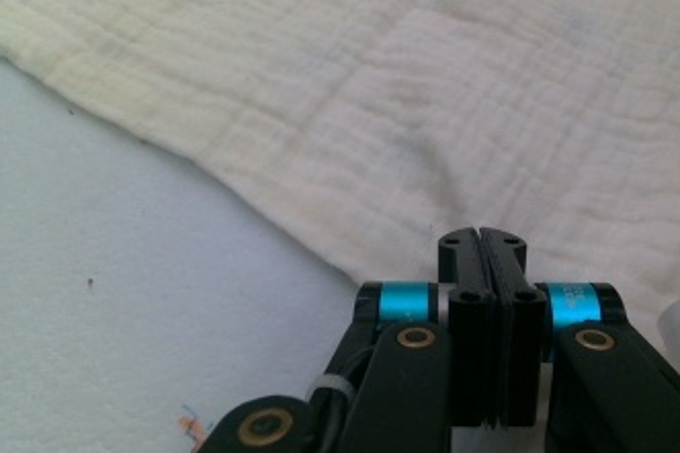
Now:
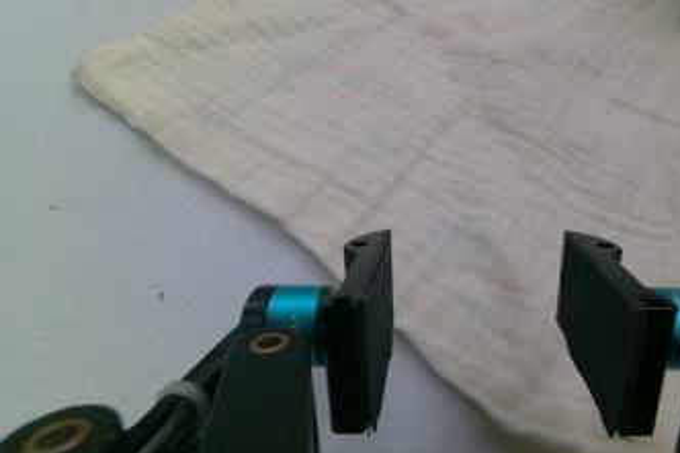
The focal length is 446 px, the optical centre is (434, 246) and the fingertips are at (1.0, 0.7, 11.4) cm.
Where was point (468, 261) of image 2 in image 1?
[416, 179]
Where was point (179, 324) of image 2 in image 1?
[112, 314]
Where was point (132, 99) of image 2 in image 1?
[14, 37]
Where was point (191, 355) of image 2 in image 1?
[131, 349]
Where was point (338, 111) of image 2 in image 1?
[260, 20]
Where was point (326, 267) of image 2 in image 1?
[251, 206]
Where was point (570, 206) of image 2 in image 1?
[539, 98]
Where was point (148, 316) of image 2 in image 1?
[77, 308]
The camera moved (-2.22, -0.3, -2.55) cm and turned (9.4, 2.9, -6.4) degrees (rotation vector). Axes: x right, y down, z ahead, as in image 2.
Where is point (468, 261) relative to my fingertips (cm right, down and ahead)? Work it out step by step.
Match in image 1: (416, 179)
Lens distortion: small
With the camera's turn undone = (416, 179) rotated by (-9.4, -2.9, 6.4) degrees = (397, 250)
Shift in x = 397 - 468 = -71 px
Pixels from centre = 397 - 434 = -37 px
Depth = (focal length × move right - pixels from centre × move ahead) / shift = (446 × (-2.22) - (-37) × (-2.55)) / (-71) = (-990.12 - 94.35) / (-71) = -1084.47 / (-71) = 15.3 cm
Right of the camera = (x - centre x) × depth / focal length = (468 - 434) × 15.3 / 446 = 1.2 cm
Down from the camera = (y - centre y) × depth / focal length = (261 - 246) × 15.3 / 446 = 0.5 cm
Offset = (right, down, depth) - fingertips = (1.2, 0.5, 15.3) - (1.0, 0.7, 11.4) = (0.2, -0.2, 3.9) cm
Between the fingers? no
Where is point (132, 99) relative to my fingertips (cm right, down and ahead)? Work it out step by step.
Match in image 1: (14, 37)
Lens distortion: small
With the camera's turn undone = (14, 37) rotated by (-9.4, -2.9, 6.4) degrees = (23, 68)
Shift in x = 23 - 132 = -109 px
Pixels from centre = 23 - 434 = -411 px
Depth = (focal length × move right - pixels from centre × move ahead) / shift = (446 × (-2.22) - (-411) × (-2.55)) / (-109) = (-990.12 - 1048.05) / (-109) = -2038.17 / (-109) = 18.7 cm
Right of the camera = (x - centre x) × depth / focal length = (132 - 434) × 18.7 / 446 = -12.7 cm
Down from the camera = (y - centre y) × depth / focal length = (99 - 246) × 18.7 / 446 = -6.2 cm
Offset = (right, down, depth) - fingertips = (-12.7, -6.2, 18.7) - (1.0, 0.7, 11.4) = (-13.7, -6.9, 7.3) cm
Between the fingers? no
